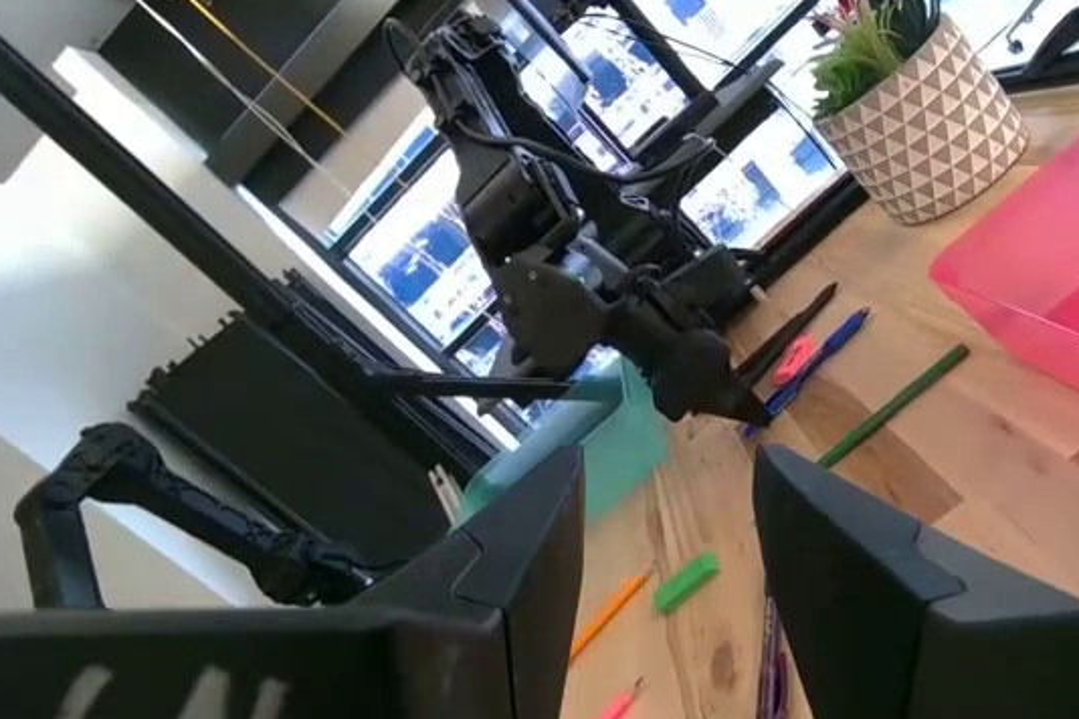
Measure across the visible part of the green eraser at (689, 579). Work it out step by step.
Real size ~ 4.9 cm
Edges: (658, 606), (715, 558)
Size in pixels = sqrt((715 - 658)**2 + (606 - 558)**2) = 75 px
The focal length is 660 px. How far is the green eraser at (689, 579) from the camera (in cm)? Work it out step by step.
Depth = focal length * real size / size in pixels = 660 * 4.9 / 75 = 43.1 cm
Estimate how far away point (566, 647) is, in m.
0.089
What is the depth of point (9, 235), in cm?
268.0
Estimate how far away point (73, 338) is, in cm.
262.4
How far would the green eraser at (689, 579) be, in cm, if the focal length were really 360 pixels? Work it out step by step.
Depth = focal length * real size / size in pixels = 360 * 4.9 / 75 = 23.5 cm
